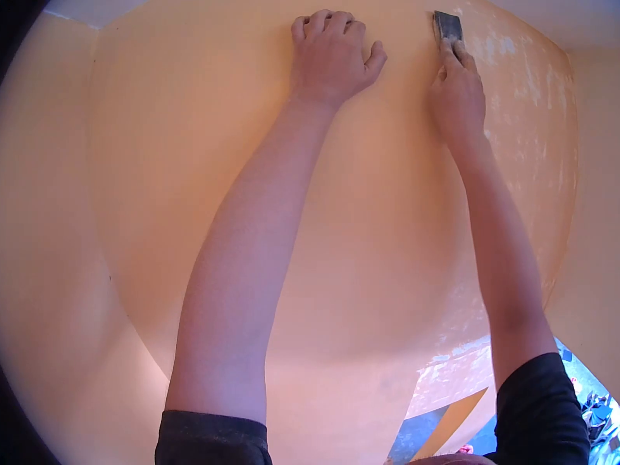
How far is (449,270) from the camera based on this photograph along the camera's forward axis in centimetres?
34.8

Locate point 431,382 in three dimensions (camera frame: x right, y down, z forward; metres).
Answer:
(0.343, 0.451, 0.535)

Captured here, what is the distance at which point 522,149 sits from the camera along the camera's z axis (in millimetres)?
272

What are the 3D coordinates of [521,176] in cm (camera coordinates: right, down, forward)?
(36.8, -9.7, 28.6)

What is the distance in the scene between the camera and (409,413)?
0.60m

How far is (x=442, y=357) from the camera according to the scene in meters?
0.42

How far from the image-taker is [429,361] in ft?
1.36

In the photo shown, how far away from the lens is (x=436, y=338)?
394 mm

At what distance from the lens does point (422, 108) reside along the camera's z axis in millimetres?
254

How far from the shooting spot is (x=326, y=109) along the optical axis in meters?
0.21

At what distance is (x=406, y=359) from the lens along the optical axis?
412mm
